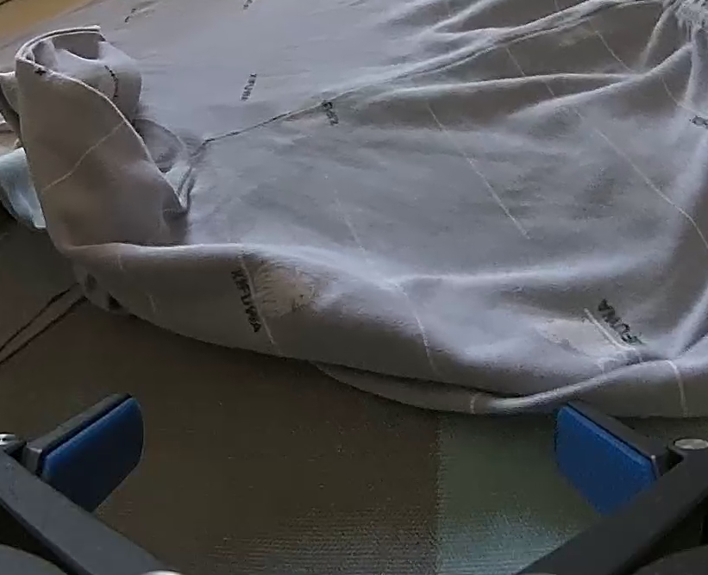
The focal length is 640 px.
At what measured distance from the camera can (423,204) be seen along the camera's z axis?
22.6 centimetres

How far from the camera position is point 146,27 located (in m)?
0.402

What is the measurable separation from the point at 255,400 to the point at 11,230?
134 mm

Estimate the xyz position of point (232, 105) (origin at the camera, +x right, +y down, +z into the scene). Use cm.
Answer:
(-5.8, -8.5, 29.2)

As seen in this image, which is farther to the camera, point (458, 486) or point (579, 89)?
point (579, 89)

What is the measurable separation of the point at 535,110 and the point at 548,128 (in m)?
0.010

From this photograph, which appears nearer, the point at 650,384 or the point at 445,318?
the point at 650,384

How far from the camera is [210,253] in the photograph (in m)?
0.196

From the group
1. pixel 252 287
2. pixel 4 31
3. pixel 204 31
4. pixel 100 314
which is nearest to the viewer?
pixel 252 287

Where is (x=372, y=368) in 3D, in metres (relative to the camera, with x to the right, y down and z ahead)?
(0.005, 0.023, 0.184)

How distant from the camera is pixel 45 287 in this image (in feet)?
0.828

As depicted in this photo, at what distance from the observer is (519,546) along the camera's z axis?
152 mm

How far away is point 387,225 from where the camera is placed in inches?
8.92

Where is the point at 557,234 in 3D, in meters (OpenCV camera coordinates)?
(0.065, -0.016, 0.199)

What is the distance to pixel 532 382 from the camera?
0.539 feet

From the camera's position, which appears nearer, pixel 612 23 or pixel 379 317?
pixel 379 317

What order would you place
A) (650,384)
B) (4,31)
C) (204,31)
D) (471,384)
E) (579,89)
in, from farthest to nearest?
(4,31), (204,31), (579,89), (471,384), (650,384)

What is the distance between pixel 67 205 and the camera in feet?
0.700

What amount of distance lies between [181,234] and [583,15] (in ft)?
0.618

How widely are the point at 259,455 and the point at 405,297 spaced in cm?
6.6

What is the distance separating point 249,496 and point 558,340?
0.102 metres

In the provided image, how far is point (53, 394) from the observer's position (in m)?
0.234

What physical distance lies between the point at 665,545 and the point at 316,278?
0.135 m
